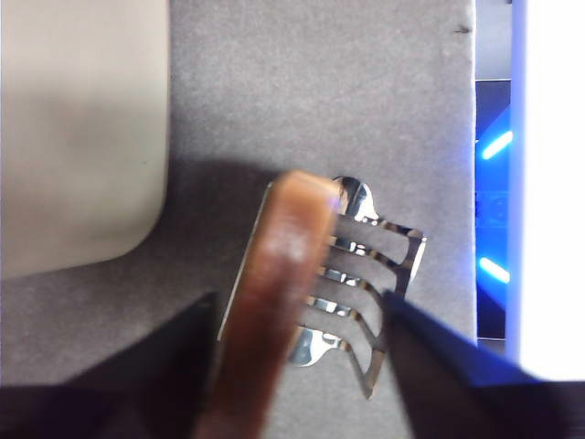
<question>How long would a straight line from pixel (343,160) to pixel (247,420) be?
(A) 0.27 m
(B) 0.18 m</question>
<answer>(B) 0.18 m</answer>
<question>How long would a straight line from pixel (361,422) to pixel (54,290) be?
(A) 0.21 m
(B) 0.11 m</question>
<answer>(A) 0.21 m</answer>
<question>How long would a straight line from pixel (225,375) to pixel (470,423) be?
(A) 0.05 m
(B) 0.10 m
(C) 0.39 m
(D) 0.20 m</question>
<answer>(A) 0.05 m</answer>
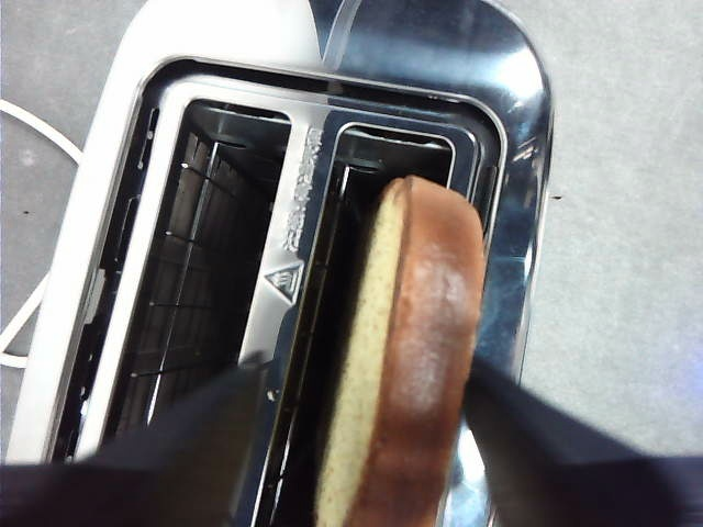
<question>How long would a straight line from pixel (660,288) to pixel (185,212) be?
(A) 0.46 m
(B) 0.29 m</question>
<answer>(B) 0.29 m</answer>
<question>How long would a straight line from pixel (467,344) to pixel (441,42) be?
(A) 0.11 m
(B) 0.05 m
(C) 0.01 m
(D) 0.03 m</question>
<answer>(A) 0.11 m</answer>
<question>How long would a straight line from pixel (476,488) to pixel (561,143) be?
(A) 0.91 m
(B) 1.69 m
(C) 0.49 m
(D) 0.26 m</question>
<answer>(D) 0.26 m</answer>
